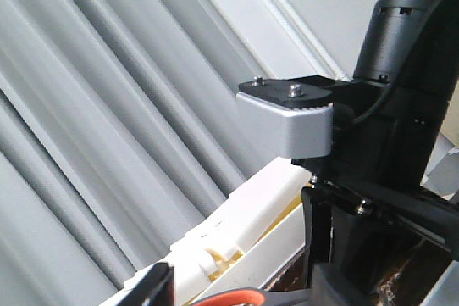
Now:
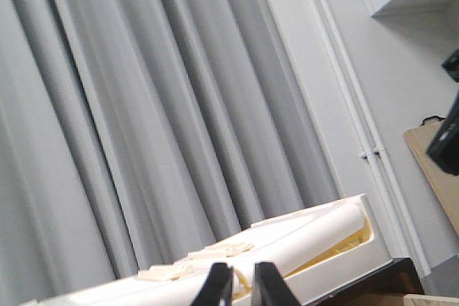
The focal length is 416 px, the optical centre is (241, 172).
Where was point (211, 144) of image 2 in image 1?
[170, 127]
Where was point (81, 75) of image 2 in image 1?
[10, 100]
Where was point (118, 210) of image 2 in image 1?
[98, 224]
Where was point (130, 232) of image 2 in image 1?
[118, 241]
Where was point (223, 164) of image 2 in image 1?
[190, 143]
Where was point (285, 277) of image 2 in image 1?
[261, 236]
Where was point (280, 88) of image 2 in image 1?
[223, 47]
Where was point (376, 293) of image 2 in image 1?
hidden
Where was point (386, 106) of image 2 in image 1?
[335, 30]
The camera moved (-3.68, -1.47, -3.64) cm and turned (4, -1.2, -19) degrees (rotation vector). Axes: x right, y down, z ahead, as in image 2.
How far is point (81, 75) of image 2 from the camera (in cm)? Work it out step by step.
In image 1: (10, 100)
Lens distortion: small
With the camera's turn undone = (10, 100) rotated by (-4, 1.2, 19) degrees = (55, 62)
Disparity in x = 55 − 81 = -26 px
Pixels from centre = 55 − 241 = -186 px
Depth = (focal length × move right − pixels from centre × move ahead) ÷ disparity = (416 × (-3.68) − (-186) × (-3.64)) ÷ (-26) = (-1530.88 − 677.04) ÷ (-26) = -2207.92 ÷ (-26) = 84.9 cm
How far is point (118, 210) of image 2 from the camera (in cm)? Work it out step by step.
In image 1: (98, 224)
Lens distortion: small
With the camera's turn undone = (98, 224) rotated by (-4, 1.2, 19) degrees = (93, 205)
Disparity in x = 93 − 118 = -25 px
Pixels from centre = 93 − 241 = -148 px
Depth = (focal length × move right − pixels from centre × move ahead) ÷ disparity = (416 × (-3.68) − (-148) × (-3.64)) ÷ (-25) = (-1530.88 − 538.72) ÷ (-25) = -2069.6 ÷ (-25) = 82.8 cm
